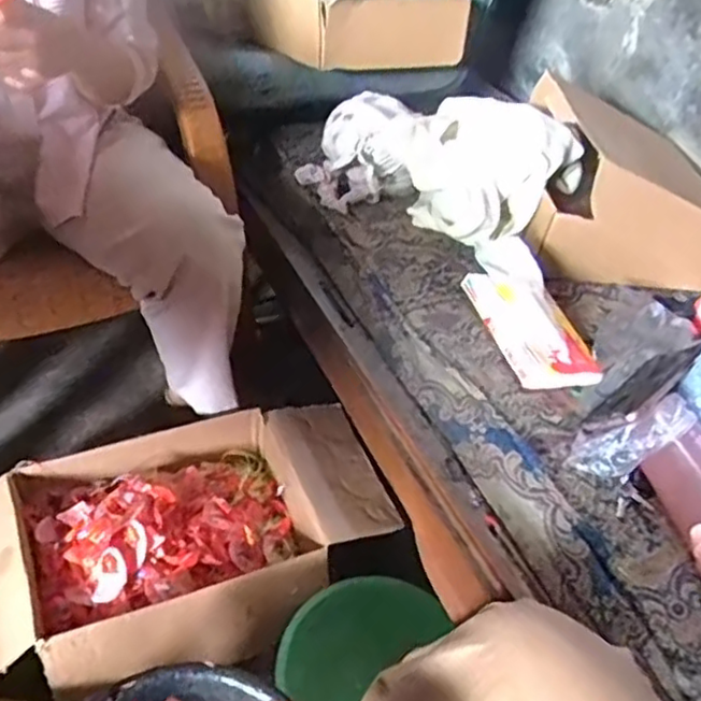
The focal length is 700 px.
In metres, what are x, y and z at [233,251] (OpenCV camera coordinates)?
(-0.137, -0.117, 0.823)

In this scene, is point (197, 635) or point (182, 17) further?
point (182, 17)

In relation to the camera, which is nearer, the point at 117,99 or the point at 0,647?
the point at 0,647

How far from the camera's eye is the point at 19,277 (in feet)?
2.703

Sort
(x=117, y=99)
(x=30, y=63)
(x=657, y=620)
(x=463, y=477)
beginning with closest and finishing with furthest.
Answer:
(x=657, y=620) → (x=30, y=63) → (x=463, y=477) → (x=117, y=99)

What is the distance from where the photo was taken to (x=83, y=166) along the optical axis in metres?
0.852

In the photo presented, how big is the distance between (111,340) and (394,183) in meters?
0.506

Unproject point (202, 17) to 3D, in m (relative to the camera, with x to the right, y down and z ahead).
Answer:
(-0.222, -0.499, 1.052)

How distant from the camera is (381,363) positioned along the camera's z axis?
84.2 cm

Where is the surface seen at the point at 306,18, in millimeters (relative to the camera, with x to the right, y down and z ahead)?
(-58, -442, 935)

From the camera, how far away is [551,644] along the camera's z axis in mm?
427

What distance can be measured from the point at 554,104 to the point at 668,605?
0.595 meters

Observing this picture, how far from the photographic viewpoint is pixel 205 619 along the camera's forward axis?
80.8 cm

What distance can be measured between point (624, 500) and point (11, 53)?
70.4cm

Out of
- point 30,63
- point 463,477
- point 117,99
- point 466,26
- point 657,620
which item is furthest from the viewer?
point 466,26

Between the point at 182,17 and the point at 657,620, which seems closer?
the point at 657,620

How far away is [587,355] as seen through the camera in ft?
2.561

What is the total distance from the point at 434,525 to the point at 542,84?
0.611m

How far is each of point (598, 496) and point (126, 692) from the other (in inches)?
18.43

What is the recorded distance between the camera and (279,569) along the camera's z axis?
0.832 metres

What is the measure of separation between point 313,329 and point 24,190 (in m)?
0.394

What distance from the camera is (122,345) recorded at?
111.0cm

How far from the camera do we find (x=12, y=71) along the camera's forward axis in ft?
2.101
